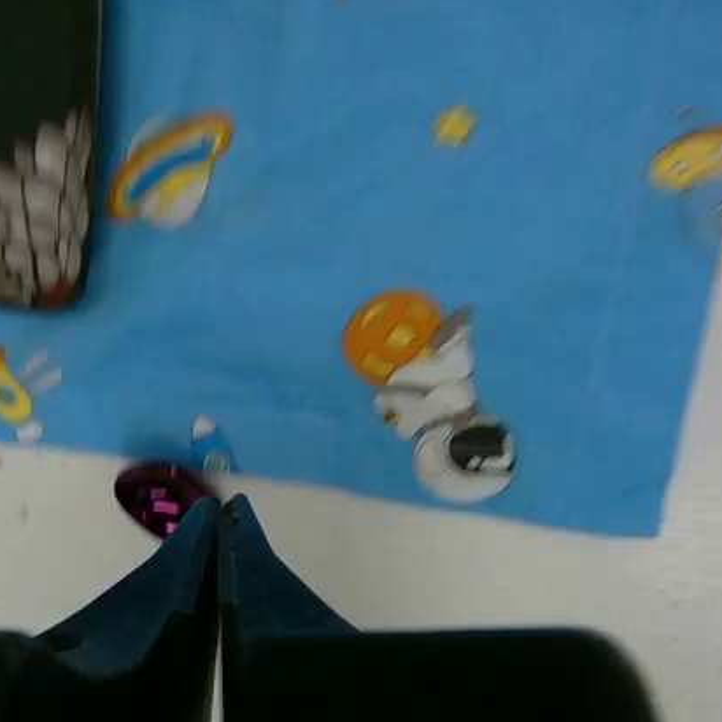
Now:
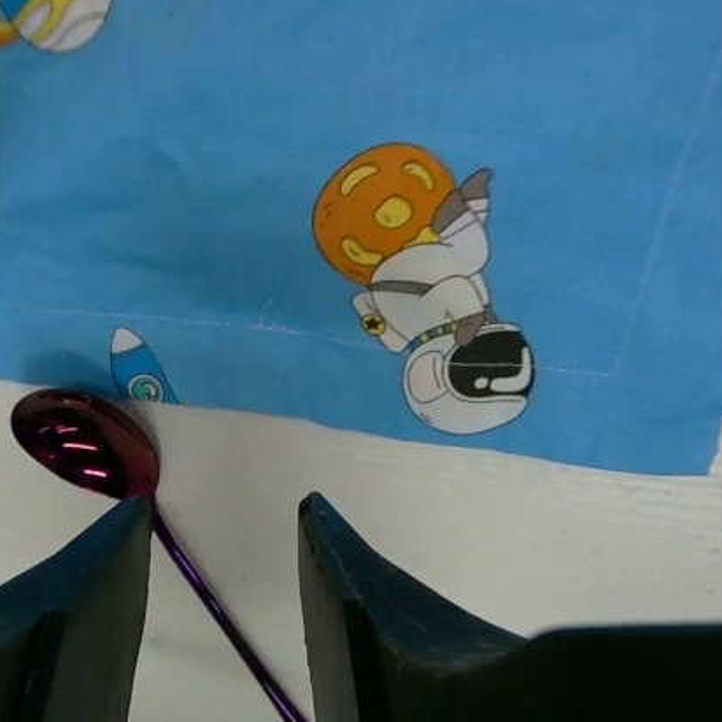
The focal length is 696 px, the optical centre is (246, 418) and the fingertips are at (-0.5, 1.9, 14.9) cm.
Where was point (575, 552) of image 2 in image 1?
[562, 601]
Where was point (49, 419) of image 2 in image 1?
[145, 484]
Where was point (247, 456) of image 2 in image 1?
[296, 516]
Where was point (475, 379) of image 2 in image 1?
[470, 459]
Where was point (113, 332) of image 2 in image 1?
[194, 418]
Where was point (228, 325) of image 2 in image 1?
[281, 415]
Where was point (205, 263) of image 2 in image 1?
[264, 371]
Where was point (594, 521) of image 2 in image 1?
[575, 575]
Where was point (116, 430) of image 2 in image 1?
[194, 493]
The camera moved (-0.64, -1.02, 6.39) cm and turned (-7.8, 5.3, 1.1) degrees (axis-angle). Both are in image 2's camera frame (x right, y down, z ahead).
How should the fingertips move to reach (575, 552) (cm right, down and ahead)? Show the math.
In image 1: (562, 601)
Lens distortion: small
With the camera's turn undone = (562, 601) rotated by (7.8, -5.3, -1.1) degrees = (483, 493)
Parallax in x = 483 - 575 = -92 px
Pixels from centre = 483 - 246 = 237 px
Depth = (focal length * move right - pixels from centre * move ahead) / parallax = (696 * (-0.64) - 237 * 6.39) / (-92) = (-445.44 - 1514.43) / (-92) = -1959.87 / (-92) = 21.3 cm
Right of the camera: about 10.2 cm
Down from the camera: about 4.2 cm
Offset = (right, down, depth) - fingertips = (10.2, 4.2, 21.3) - (-0.5, 1.9, 14.9) = (10.7, 2.3, 6.4) cm
Would the fingertips close on that exact spot? no
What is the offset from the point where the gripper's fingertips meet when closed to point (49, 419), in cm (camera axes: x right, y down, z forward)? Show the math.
In image 1: (145, 484)
Lens distortion: small
With the camera's turn undone = (145, 484) rotated by (7.8, -5.3, -1.1) degrees = (79, 392)
Parallax in x = 79 - 49 = 30 px
Pixels from centre = 79 - 246 = -167 px
Depth = (focal length * move right - pixels from centre * move ahead) / parallax = (696 * (-0.64) - (-167) * 6.39) / 30 = (-445.44 - (-1067.13)) / 30 = 621.69 / 30 = 20.7 cm
Right of the camera = (x - centre x) * depth / focal length = (49 - 246) * 20.7 / 696 = -5.9 cm
Down from the camera = (y - centre y) * depth / focal length = (419 - 418) * 20.7 / 696 = 0.0 cm
Offset = (right, down, depth) - fingertips = (-5.9, 0.0, 20.7) - (-0.5, 1.9, 14.9) = (-5.4, -1.9, 5.8) cm
Would the fingertips close on that exact spot? no
